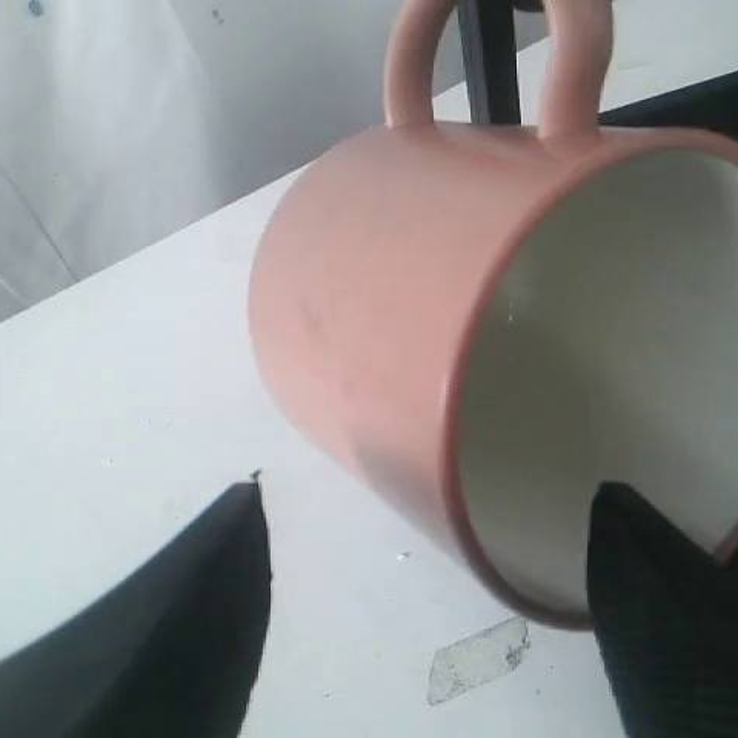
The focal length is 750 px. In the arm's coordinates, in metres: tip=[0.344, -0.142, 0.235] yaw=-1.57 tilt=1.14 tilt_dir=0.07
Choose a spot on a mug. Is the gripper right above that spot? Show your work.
Mug: at (377, 325)
Where the gripper would land: (429, 536)
Offset right in the picture ≈ -0.004 m
Offset up in the picture ≈ 0.022 m
Picture right, in the arm's axes = (cos(yaw), sin(yaw)) = (cos(-1.57), sin(-1.57)) = (0.001, -1.000)
Picture up, in the arm's axes = (-sin(yaw), cos(yaw)) = (1.000, 0.001)
Move = offset right · picture right + offset up · picture up = -0.004 · (0.001, -1.000) + 0.022 · (1.000, 0.001) = (0.022, 0.004) m
Target = tip + move = (0.344, -0.142) + (0.022, 0.004) = (0.366, -0.138) m
Length of the move = √(0.022² + 0.004²) = 0.022 m
Lined up (within 0.02 m)? 0.022 ≥ 0.02, so no
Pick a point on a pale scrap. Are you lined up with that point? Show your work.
Pale scrap: at (477, 660)
Where the gripper would land: (429, 536)
Offset right in the picture ≈ -0.010 m, after correcting for the viewing angle (in raw pixels, the point is right of the landing spot)
Offset up in the picture ≈ 0.069 m, after correcting for the viewing angle (in raw pixels, the point is below the landing spot)
Picture right, in the arm's axes = (cos(yaw), sin(yaw)) = (cos(-1.57), sin(-1.57)) = (0.001, -1.000)
Picture up, in the arm's axes = (-sin(yaw), cos(yaw)) = (1.000, 0.001)
Move = offset right · picture right + offset up · picture up = -0.010 · (0.001, -1.000) + 0.069 · (1.000, 0.001) = (0.069, 0.010) m
Target = tip + move = (0.344, -0.142) + (0.069, 0.010) = (0.413, -0.132) m
Length of the move = √(0.069² + 0.010²) = 0.070 m
Lined up (within 0.02 m)? 0.070 ≥ 0.02, so no
